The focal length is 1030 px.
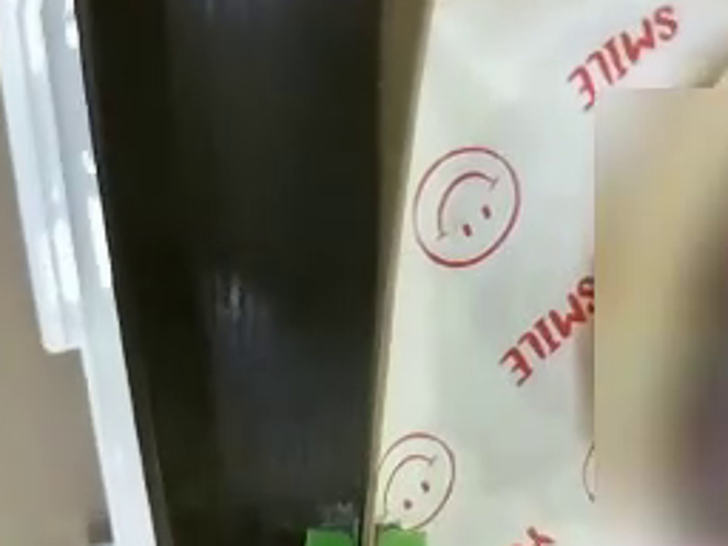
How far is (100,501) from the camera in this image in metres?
0.473

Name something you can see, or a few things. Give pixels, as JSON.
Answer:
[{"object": "dark tray", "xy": [260, 32]}]

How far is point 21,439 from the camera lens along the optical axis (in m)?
0.455

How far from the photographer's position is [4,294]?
43.6 cm

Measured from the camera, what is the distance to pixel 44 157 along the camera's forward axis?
1.325ft

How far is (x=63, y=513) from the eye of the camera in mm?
471

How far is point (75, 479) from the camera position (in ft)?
1.533
